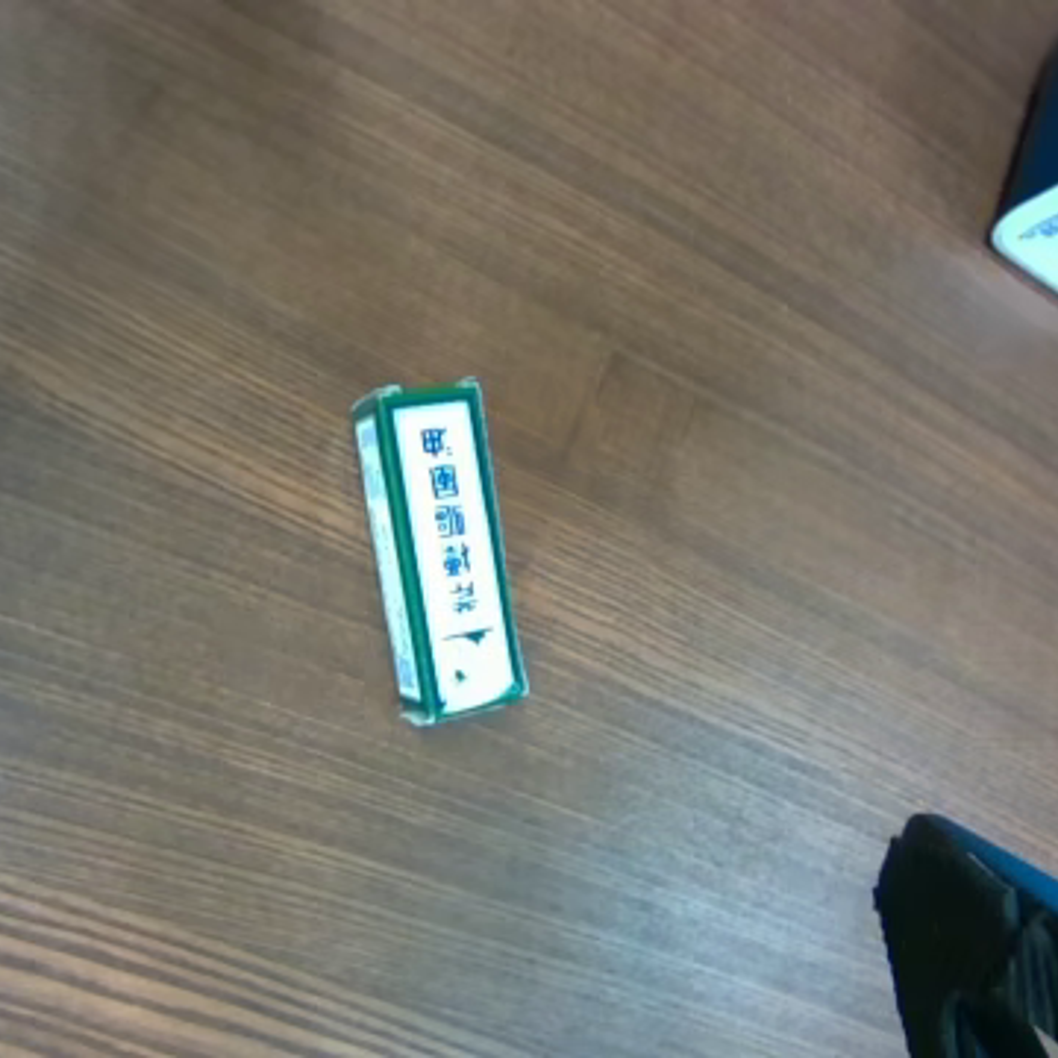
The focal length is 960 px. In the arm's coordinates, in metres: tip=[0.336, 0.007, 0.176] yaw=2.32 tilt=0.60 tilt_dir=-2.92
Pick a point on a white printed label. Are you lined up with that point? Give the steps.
White printed label: at (448, 489)
Spot straight below the gripper: (197, 682)
Gap right in the picture ≈ 0.066 m
Gap up in the picture ≈ 0.056 m
Picture right, in the arm's axes = (cos(yaw), sin(yaw)) = (cos(2.32), sin(2.32)) = (-0.681, 0.732)
Picture up, in the arm's axes = (-sin(yaw), cos(yaw)) = (-0.732, -0.681)
Move = gap right × picture right + gap up × picture up = 0.066 × (-0.681, 0.732) + 0.056 × (-0.732, -0.681) = (-0.086, 0.010) m
New position = tip + move = (0.336, 0.007) + (-0.086, 0.010) = (0.250, 0.017) m
Length of the move = √((-0.086)² + 0.010²) = 0.087 m
Lined up (within 0.02 m)? 0.087 ≥ 0.02, so no
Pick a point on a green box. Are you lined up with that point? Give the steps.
Green box: at (421, 436)
Spot straight below the gripper: (197, 682)
Gap right in the picture ≈ 0.058 m
Gap up in the picture ≈ 0.071 m
Picture right, in the arm's axes = (cos(yaw), sin(yaw)) = (cos(2.32), sin(2.32)) = (-0.681, 0.732)
Picture up, in the arm's axes = (-sin(yaw), cos(yaw)) = (-0.732, -0.681)
Move = gap right × picture right + gap up × picture up = 0.058 × (-0.681, 0.732) + 0.071 × (-0.732, -0.681) = (-0.091, -0.006) m
New position = tip + move = (0.336, 0.007) + (-0.091, -0.006) = (0.245, 0.001) m
Length of the move = √((-0.091)² + (-0.006)²) = 0.091 m
Lined up (within 0.02 m)? 0.091 ≥ 0.02, so no
